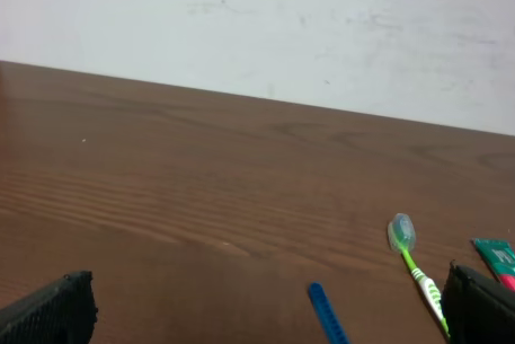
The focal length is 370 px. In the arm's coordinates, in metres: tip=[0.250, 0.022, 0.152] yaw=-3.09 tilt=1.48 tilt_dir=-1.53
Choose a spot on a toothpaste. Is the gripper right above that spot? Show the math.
Toothpaste: at (496, 250)
Where the gripper would land: below the image
Gap right in the image ≈ 0.244 m
Gap up in the image ≈ 0.187 m
Image right, in the arm's axes = (cos(yaw), sin(yaw)) = (cos(-3.09), sin(-3.09)) = (-0.999, -0.052)
Image up, in the arm's axes = (-sin(yaw), cos(yaw)) = (0.052, -0.999)
Move = gap right × image right + gap up × image up = 0.244 × (-0.999, -0.052) + 0.187 × (0.052, -0.999) = (-0.234, -0.200) m
Target = tip + move = (0.250, 0.022) + (-0.234, -0.200) = (0.016, -0.178) m
Distance to move = √((-0.234)² + (-0.200)²) = 0.308 m
Lined up (within 0.02 m)? 0.308 ≥ 0.02, so no
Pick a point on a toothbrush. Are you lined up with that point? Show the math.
Toothbrush: at (400, 229)
Where the gripper would land: below the image
Gap right in the image ≈ 0.148 m
Gap up in the image ≈ 0.195 m
Image right, in the arm's axes = (cos(yaw), sin(yaw)) = (cos(-3.09), sin(-3.09)) = (-0.999, -0.052)
Image up, in the arm's axes = (-sin(yaw), cos(yaw)) = (0.052, -0.999)
Move = gap right × image right + gap up × image up = 0.148 × (-0.999, -0.052) + 0.195 × (0.052, -0.999) = (-0.138, -0.203) m
Target = tip + move = (0.250, 0.022) + (-0.138, -0.203) = (0.112, -0.181) m
Distance to move = √((-0.138)² + (-0.203)²) = 0.245 m
Lined up (within 0.02 m)? 0.245 ≥ 0.02, so no
